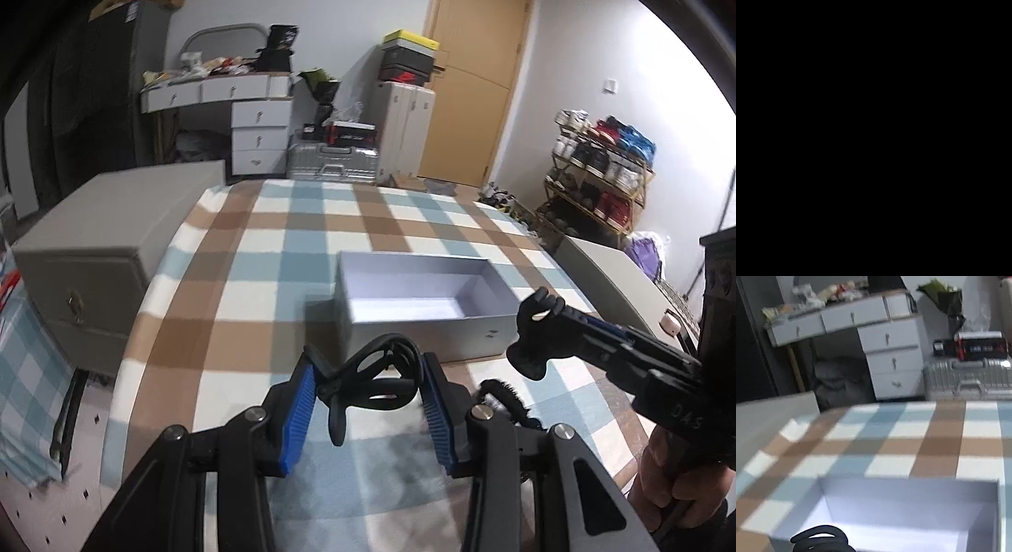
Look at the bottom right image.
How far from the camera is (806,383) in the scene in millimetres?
2212

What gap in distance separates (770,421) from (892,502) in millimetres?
394

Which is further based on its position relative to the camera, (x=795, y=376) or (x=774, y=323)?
(x=795, y=376)

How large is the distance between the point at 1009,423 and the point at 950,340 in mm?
1166

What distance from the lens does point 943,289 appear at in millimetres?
1676

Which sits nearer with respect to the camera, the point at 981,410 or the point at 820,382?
the point at 981,410

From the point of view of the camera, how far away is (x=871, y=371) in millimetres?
1830

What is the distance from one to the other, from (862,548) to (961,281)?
2005 mm

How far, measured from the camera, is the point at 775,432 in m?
0.588

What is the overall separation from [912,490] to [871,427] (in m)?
0.307

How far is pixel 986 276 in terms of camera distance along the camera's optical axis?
179.0 centimetres

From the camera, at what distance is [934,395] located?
4.924ft

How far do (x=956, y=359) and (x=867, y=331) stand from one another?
21.82 inches

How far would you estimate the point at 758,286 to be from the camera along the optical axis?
195.6 cm

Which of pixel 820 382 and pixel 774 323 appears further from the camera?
pixel 820 382

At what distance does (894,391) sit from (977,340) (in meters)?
0.648

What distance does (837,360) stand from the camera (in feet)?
6.921

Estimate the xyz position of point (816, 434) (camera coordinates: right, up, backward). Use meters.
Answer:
(-0.116, -0.040, -0.595)

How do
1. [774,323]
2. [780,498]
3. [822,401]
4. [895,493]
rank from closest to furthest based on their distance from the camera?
1. [895,493]
2. [780,498]
3. [774,323]
4. [822,401]

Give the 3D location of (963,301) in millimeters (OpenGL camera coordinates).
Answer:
(626, 804, -1907)

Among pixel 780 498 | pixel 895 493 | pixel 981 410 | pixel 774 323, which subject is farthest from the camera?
pixel 774 323

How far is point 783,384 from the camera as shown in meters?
2.104

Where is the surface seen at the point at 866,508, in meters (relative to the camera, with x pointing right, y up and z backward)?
(-0.007, -0.097, -0.296)
